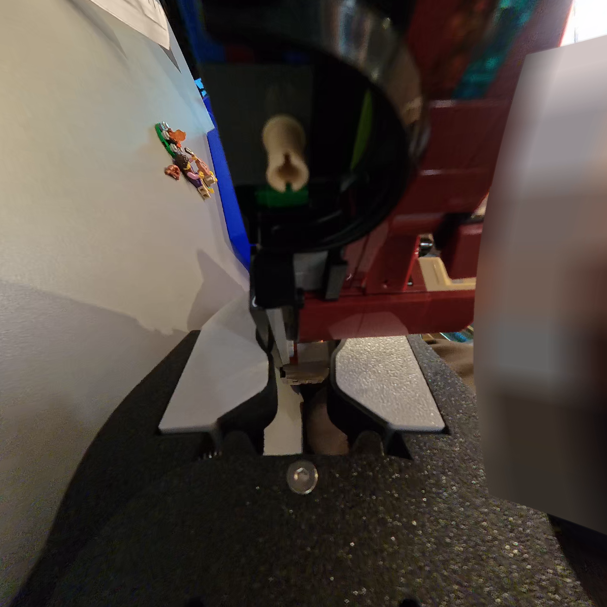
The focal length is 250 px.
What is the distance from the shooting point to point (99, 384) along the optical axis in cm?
9.7

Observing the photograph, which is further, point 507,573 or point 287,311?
point 287,311

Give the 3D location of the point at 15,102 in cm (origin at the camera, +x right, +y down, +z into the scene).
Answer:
(-12.1, -8.4, 10.7)

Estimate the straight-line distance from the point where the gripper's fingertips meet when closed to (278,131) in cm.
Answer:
10.0

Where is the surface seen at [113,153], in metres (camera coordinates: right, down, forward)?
(-0.121, -0.095, 0.162)

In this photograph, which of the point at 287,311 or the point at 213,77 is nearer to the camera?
the point at 213,77

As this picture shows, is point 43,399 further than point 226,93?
Yes

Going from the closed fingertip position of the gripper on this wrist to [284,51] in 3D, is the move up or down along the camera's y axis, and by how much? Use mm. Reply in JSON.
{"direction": "up", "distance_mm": 29}

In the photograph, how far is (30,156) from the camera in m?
0.105

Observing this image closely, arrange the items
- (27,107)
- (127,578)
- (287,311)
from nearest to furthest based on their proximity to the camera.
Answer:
(127,578) → (287,311) → (27,107)

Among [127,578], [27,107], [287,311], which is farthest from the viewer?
[27,107]

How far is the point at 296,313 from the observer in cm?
7.2

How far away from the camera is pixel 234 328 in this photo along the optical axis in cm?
9.4

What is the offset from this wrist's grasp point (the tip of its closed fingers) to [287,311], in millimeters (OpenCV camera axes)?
(-4, 12, -72)

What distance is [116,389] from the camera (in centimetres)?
10.3

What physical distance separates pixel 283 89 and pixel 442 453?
0.079m

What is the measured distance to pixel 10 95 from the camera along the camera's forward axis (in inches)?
4.17

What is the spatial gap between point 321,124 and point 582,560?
33.9 centimetres

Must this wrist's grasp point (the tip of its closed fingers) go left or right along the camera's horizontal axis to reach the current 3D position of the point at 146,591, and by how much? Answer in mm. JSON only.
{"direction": "left", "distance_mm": 22}

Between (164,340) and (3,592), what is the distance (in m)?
0.097

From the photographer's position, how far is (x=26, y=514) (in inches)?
2.58

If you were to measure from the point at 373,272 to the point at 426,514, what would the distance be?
0.051 metres

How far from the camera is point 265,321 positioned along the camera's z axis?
0.273ft

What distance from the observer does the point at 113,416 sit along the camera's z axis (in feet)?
0.212

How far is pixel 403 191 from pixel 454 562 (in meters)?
0.064

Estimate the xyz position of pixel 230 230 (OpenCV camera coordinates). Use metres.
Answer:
(-0.102, -0.102, 0.358)
